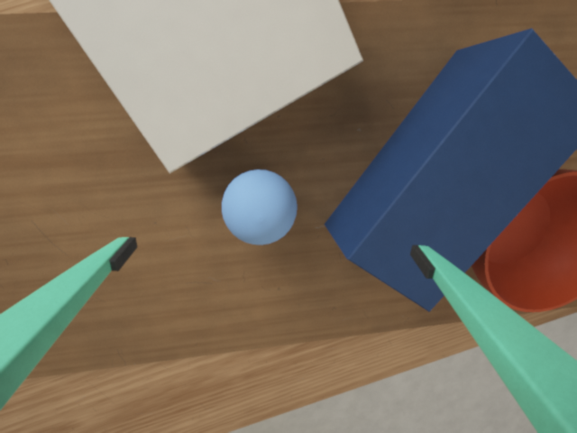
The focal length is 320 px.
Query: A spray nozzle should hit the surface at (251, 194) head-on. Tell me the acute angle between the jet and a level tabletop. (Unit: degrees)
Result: Approximately 52 degrees
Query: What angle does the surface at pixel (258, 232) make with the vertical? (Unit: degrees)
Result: Approximately 68 degrees
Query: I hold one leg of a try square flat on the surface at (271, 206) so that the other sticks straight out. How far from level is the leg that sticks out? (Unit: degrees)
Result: Approximately 66 degrees
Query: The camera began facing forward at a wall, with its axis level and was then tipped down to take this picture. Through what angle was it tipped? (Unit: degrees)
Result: Approximately 71 degrees
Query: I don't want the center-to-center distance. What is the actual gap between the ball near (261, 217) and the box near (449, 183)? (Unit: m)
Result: Approximately 0.026 m
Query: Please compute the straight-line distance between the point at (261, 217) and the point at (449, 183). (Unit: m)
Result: Approximately 0.094 m
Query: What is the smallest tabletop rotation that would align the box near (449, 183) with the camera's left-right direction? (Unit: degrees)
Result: Approximately 54 degrees
